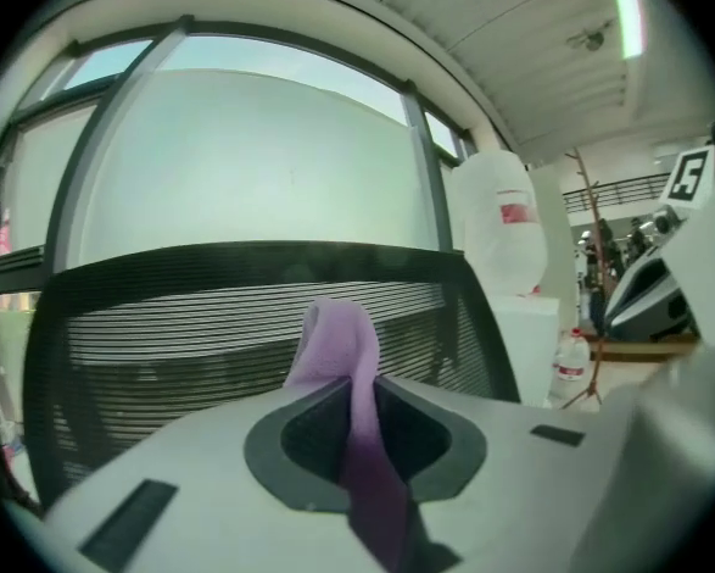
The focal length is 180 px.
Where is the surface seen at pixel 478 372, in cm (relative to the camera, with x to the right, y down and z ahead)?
(13.2, 9.5, 17.1)

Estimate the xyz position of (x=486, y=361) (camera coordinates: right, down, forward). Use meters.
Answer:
(0.148, 0.087, 0.177)

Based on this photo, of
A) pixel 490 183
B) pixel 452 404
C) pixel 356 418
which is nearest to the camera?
pixel 452 404

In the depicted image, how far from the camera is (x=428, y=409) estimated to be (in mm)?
66

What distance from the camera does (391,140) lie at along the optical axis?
942 millimetres

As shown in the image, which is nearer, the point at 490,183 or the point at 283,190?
the point at 490,183

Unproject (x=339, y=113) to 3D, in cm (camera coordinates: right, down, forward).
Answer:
(-9.8, -92.1, 75.6)

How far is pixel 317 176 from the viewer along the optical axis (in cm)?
70.0

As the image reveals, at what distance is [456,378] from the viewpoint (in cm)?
16.5

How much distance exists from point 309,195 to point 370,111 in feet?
2.575

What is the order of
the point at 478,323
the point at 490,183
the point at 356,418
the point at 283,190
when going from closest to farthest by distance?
the point at 356,418
the point at 478,323
the point at 490,183
the point at 283,190

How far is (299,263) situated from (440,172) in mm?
1283

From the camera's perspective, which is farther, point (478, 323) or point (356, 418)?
point (478, 323)

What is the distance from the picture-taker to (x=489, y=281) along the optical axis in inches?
19.76

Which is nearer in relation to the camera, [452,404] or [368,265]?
[452,404]

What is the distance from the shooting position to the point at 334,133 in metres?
0.741

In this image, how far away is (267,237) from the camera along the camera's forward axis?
0.604 m

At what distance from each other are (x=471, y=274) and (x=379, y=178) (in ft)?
2.809

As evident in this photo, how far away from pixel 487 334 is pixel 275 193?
2.468 ft

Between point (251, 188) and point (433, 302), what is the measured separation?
710mm

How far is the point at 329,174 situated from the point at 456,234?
84.9 cm

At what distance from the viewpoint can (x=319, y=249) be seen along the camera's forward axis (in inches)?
6.52

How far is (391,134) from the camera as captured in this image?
37.26 inches
